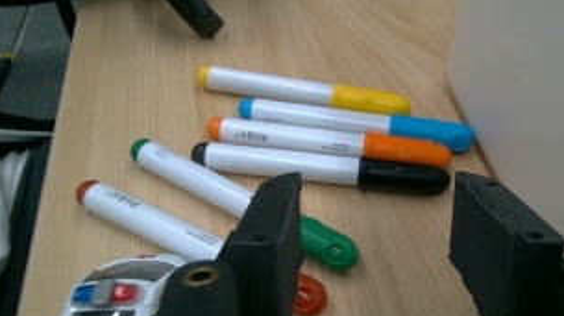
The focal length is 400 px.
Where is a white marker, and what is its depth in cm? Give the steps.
Location: (220, 78)
Endpoints: (198, 76), (410, 106)
Span in pixels = sqrt((410 - 198)^2 + (106 - 76)^2) = 214 px
Real span: about 13.3 cm
Depth = focal length * real span / span in pixels = 400 * 13.3 / 214 = 24.9 cm
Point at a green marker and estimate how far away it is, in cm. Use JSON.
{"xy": [328, 246], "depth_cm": 17.5}
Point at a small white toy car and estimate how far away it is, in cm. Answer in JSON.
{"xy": [113, 300], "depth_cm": 13.1}
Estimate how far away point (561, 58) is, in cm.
14.5
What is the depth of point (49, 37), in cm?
134.9
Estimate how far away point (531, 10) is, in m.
0.157
